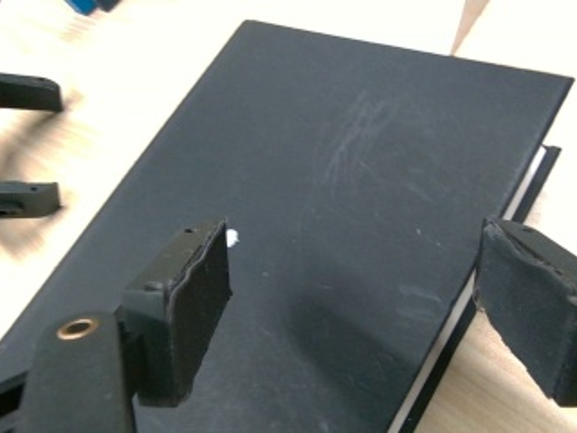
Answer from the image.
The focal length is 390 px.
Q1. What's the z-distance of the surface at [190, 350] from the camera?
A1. 74 millimetres

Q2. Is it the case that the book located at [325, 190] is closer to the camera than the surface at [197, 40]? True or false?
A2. true

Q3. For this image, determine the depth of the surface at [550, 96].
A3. 127 millimetres

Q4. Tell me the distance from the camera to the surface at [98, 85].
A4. 299 millimetres

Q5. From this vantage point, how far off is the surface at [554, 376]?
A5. 65 millimetres

